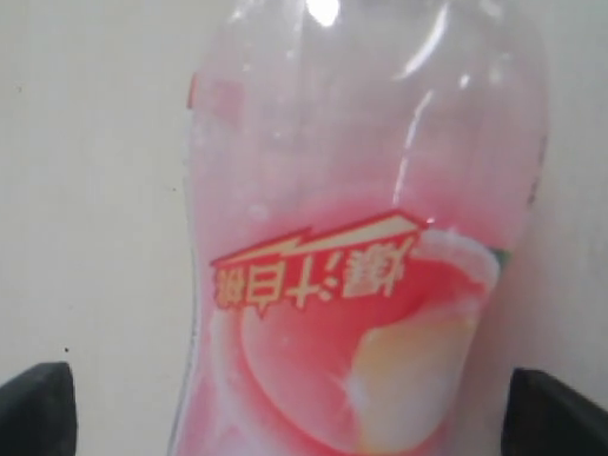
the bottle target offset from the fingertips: 12 mm to the right; 47 mm up; 19 mm back
